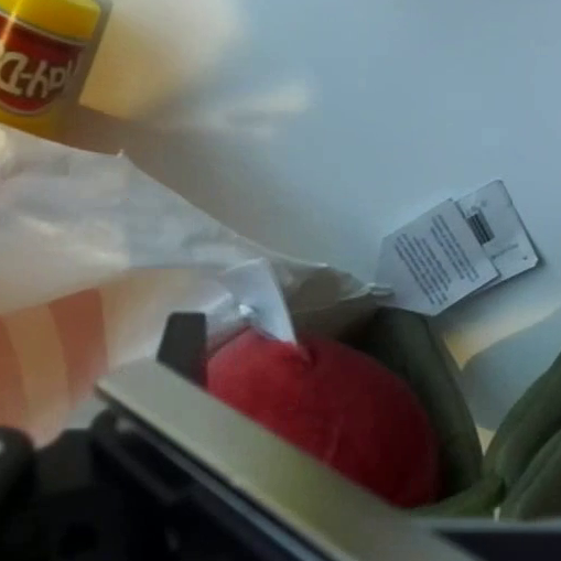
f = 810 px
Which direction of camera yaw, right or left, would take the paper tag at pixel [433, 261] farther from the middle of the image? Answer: left
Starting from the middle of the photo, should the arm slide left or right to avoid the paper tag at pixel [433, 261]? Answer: left
